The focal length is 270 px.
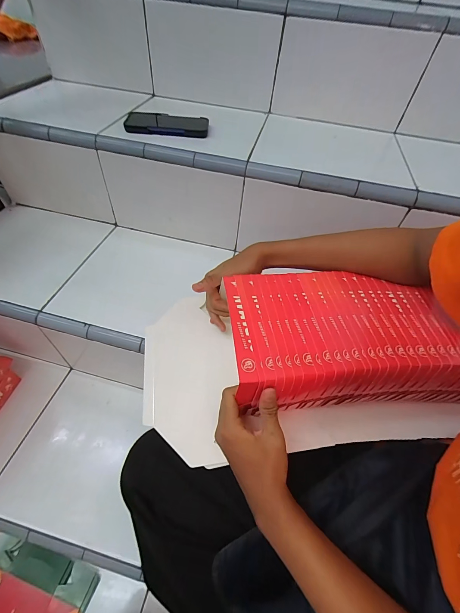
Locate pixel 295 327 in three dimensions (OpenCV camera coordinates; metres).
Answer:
(0.087, 0.029, 0.363)

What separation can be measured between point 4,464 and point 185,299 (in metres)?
0.459

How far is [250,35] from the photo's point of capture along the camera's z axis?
0.610 meters

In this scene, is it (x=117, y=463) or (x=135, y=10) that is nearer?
(x=117, y=463)

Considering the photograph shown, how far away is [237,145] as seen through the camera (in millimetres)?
736

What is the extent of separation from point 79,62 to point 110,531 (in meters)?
1.071

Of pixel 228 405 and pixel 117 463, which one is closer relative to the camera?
pixel 228 405

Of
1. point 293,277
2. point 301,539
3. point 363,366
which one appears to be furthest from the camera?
point 293,277

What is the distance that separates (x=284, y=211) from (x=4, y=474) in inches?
28.29

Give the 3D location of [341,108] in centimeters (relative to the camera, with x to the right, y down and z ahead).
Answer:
(26.0, -46.0, 64.5)

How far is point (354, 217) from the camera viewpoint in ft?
1.714

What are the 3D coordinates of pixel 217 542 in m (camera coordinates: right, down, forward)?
(-0.015, 0.296, 0.334)

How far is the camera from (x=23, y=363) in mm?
618

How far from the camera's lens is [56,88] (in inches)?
26.94

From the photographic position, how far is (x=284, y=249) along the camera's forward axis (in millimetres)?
448

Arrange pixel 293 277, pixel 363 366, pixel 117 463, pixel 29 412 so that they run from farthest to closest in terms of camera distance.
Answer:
1. pixel 29 412
2. pixel 117 463
3. pixel 293 277
4. pixel 363 366

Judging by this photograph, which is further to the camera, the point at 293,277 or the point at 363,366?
the point at 293,277

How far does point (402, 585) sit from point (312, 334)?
28.4cm

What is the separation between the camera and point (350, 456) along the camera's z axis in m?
0.389

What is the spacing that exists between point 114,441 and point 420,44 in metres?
0.985

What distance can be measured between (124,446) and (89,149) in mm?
586

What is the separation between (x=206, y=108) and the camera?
2.244 ft

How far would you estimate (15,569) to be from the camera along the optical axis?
1.723 feet
